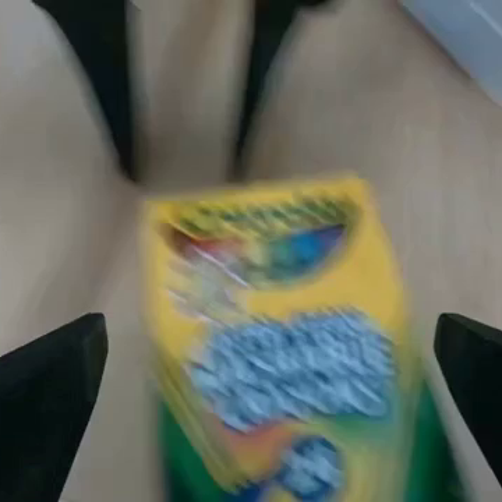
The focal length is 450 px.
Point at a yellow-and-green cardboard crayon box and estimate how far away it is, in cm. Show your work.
Position in the image: (300, 417)
Opposite edges: (157, 362), (411, 337)
Apparent size = √((411 − 157)² + (362 − 337)²) = 255 px
Actual size ≈ 6.9 cm
Distance from the camera = focal length × actual size / apparent size = 450 × 6.9 / 255 = 12.2 cm
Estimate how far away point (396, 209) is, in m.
0.171
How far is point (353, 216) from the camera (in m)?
0.141
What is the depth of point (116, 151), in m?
0.173
